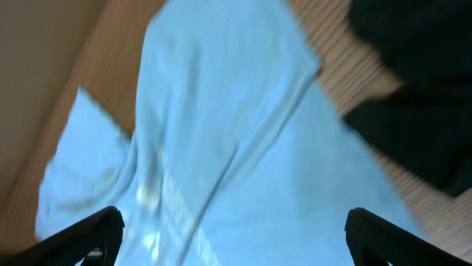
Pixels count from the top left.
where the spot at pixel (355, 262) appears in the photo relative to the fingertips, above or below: Below.
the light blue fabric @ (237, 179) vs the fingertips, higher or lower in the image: Higher.
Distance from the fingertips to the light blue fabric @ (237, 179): 23 centimetres.
